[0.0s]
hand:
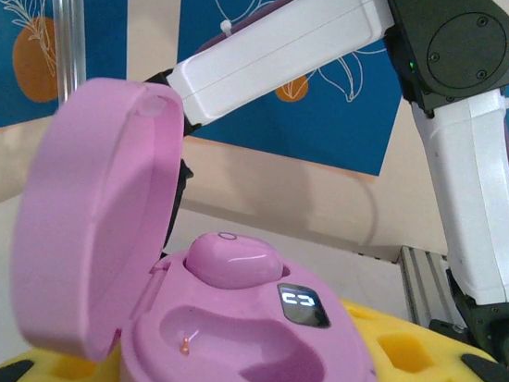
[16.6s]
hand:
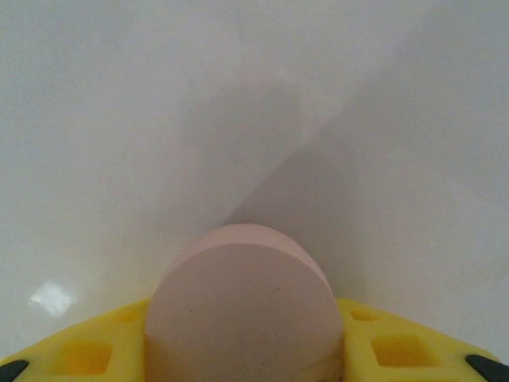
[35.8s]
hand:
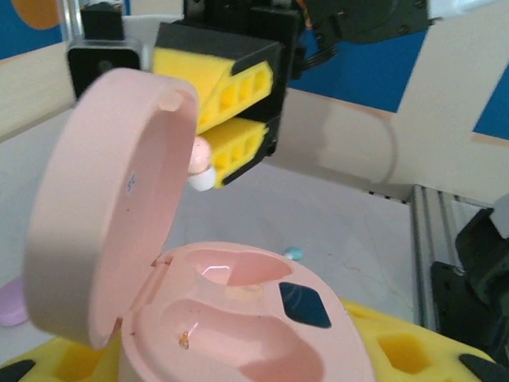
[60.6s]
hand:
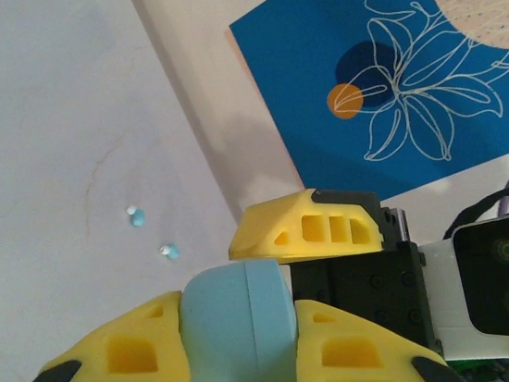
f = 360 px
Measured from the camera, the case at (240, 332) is 7.6 cm away.
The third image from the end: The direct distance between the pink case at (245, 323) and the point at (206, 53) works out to 6.1 cm.
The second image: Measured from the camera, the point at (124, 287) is 9.5 cm away.
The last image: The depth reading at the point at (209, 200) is 63.0 cm.
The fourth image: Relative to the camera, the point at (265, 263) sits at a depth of 8.9 cm.
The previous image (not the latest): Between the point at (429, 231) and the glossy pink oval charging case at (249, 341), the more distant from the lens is the point at (429, 231).
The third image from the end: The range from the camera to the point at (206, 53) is 8.5 cm.
